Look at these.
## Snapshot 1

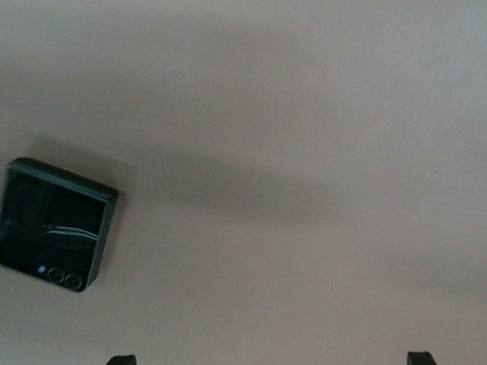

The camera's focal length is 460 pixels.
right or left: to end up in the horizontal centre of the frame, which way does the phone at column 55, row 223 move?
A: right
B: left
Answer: A: right
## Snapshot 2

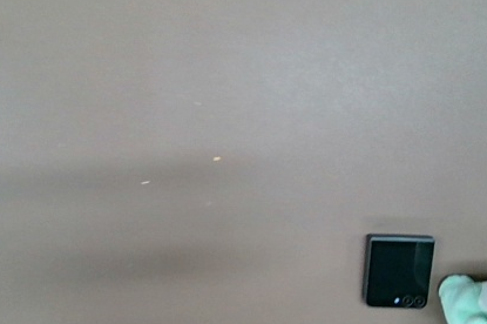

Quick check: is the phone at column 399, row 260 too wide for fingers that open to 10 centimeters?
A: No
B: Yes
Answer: A: No
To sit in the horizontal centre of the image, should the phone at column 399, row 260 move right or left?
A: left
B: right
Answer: A: left
